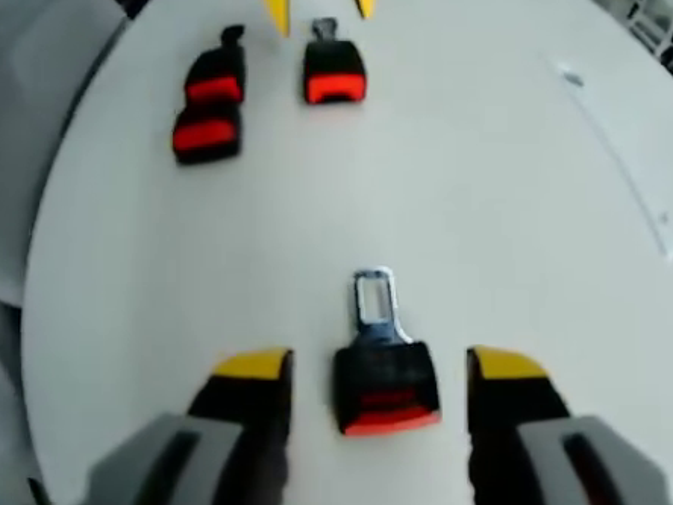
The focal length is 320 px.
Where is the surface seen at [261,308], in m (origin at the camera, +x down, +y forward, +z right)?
(0.033, 0.181, -0.043)

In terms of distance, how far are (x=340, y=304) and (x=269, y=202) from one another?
0.081 meters

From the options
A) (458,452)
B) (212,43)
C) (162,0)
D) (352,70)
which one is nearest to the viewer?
(458,452)

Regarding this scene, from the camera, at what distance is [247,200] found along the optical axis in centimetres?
20.7

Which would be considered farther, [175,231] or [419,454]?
[175,231]

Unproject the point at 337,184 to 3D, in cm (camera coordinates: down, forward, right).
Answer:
(-4.6, 21.4, 0.0)

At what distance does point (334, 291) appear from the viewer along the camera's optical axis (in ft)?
0.611

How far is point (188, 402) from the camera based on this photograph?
15.7 cm

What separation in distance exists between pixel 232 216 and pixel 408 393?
150 millimetres

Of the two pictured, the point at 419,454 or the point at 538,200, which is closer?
the point at 419,454

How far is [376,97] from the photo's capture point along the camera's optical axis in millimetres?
250

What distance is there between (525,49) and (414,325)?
402 millimetres

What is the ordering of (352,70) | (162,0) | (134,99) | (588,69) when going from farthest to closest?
(162,0) → (588,69) → (134,99) → (352,70)

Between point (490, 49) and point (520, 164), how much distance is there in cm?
19.5

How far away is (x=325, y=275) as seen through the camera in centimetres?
19.0

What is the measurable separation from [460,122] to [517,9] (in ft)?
1.344

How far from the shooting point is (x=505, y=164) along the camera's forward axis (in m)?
0.228

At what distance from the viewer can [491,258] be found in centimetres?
19.6

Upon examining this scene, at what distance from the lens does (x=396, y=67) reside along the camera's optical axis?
270mm

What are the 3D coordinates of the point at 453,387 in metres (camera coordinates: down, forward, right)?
(0.080, 0.166, 0.066)

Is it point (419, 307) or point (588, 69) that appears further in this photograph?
point (588, 69)

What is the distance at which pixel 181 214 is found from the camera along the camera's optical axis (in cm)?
20.2

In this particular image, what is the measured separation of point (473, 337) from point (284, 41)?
0.327 metres
